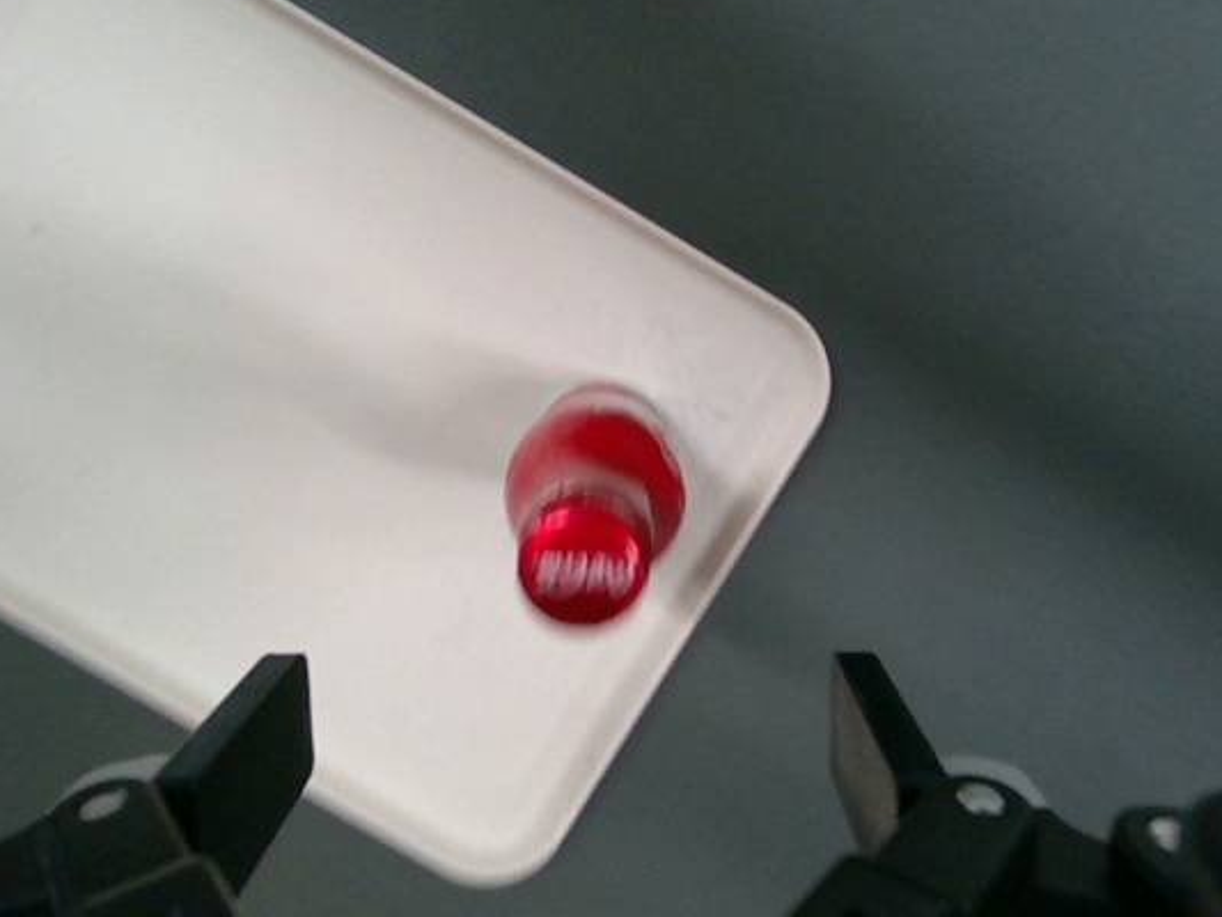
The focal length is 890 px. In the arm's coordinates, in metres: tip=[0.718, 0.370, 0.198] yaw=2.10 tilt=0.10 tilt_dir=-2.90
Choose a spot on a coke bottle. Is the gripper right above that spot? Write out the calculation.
Coke bottle: at (594, 505)
Spot straight below the gripper: (569, 592)
Offset right in the image: about 0.007 m
Offset up in the image: about 0.019 m
Image right, in the arm's axes = (cos(yaw), sin(yaw)) = (cos(2.10), sin(2.10)) = (-0.505, 0.863)
Image up, in the arm's axes = (-sin(yaw), cos(yaw)) = (-0.863, -0.505)
Move = offset right * image right + offset up * image up = 0.007 * (-0.505, 0.863) + 0.019 * (-0.863, -0.505) = (-0.020, -0.004) m
Goal = tip + move = (0.718, 0.370) + (-0.020, -0.004) = (0.698, 0.366) m
Length of the move = sqrt((-0.020)^2 + (-0.004)^2) = 0.02040 m
Lined up (within 0.02 m)? 0.02040 >= 0.02, so no
